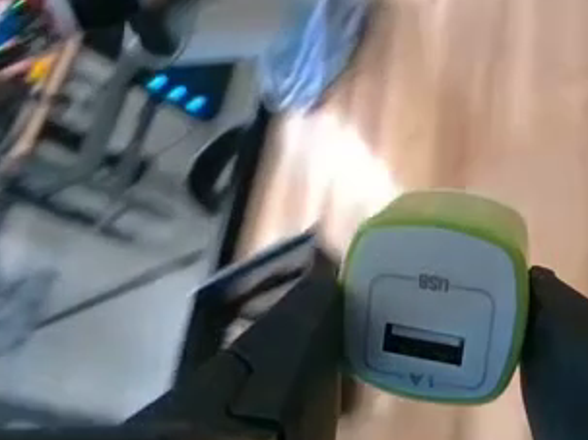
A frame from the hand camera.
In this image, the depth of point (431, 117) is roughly 41.9 centimeters.
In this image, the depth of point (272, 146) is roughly 63.4 centimeters.
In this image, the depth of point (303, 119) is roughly 60.0 centimeters.
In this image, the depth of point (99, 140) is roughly 359.4 centimeters.
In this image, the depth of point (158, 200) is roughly 374.9 centimeters.
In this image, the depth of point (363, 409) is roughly 36.0 centimeters.
